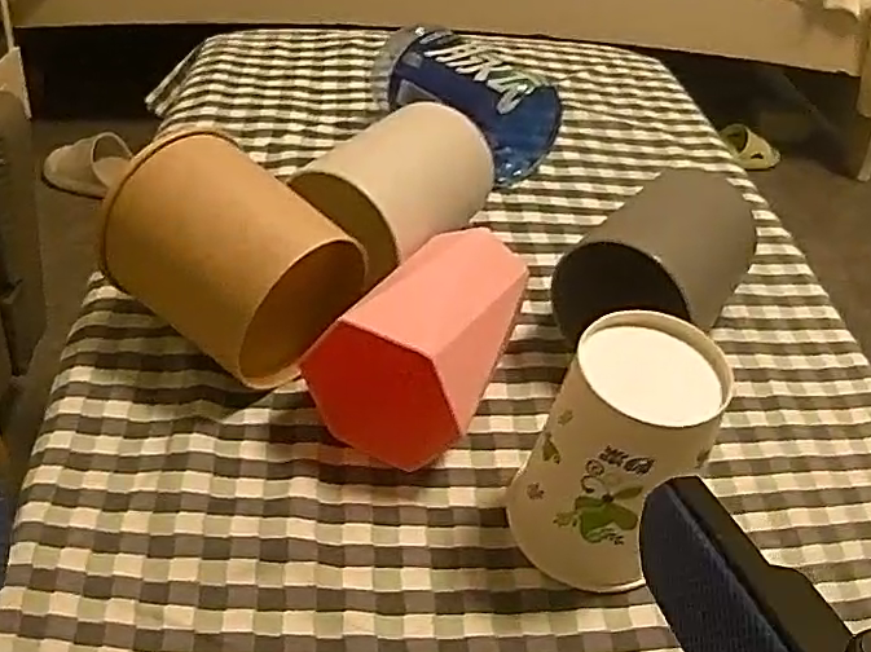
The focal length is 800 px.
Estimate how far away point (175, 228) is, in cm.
31.1
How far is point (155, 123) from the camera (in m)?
1.601
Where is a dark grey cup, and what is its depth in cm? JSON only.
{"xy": [672, 251], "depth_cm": 30.6}
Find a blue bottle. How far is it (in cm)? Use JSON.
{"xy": [427, 64], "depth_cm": 46.7}
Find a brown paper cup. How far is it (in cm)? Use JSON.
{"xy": [205, 233], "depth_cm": 30.6}
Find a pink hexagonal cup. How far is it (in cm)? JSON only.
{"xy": [399, 374], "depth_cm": 27.7}
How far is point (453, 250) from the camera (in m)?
0.326
